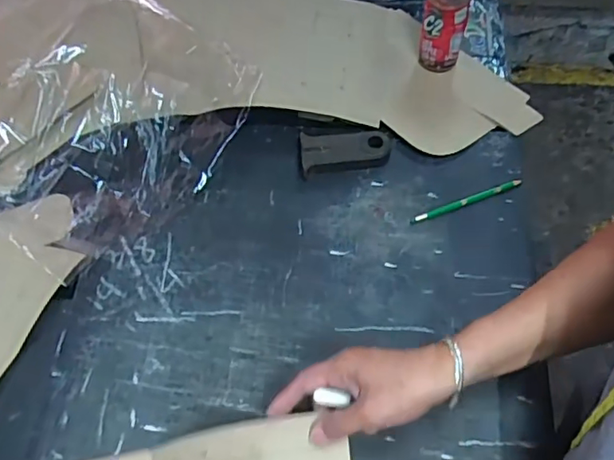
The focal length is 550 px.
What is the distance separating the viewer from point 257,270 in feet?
2.053

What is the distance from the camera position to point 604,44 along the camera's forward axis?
1.908m

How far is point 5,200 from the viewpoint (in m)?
0.735

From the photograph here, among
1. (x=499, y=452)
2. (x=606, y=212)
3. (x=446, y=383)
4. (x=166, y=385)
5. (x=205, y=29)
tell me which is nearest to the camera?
(x=446, y=383)

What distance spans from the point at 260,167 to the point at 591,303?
0.413 metres

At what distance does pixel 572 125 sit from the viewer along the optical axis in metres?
1.787

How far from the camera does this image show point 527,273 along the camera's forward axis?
0.591 meters

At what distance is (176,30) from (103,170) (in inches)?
9.45

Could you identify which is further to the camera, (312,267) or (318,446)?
(312,267)

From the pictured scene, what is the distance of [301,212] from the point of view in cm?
65.2

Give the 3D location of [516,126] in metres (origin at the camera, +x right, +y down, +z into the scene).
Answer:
(0.274, -0.135, 0.691)

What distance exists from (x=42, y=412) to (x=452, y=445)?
1.330ft

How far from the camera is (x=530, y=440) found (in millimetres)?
511

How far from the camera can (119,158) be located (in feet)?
2.278

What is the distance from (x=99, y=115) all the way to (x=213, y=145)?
0.479 ft

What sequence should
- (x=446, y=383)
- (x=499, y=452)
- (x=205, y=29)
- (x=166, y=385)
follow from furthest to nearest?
(x=205, y=29) > (x=166, y=385) > (x=499, y=452) > (x=446, y=383)

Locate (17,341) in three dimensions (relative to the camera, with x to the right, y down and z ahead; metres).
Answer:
(-0.314, 0.121, 0.632)

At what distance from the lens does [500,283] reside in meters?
0.588

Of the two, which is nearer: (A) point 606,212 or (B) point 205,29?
(B) point 205,29

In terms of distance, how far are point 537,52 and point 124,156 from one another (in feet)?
5.848

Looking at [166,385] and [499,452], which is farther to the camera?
[166,385]

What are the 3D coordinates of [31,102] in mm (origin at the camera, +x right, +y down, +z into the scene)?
(-371, -174, 773)

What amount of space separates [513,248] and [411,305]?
138mm
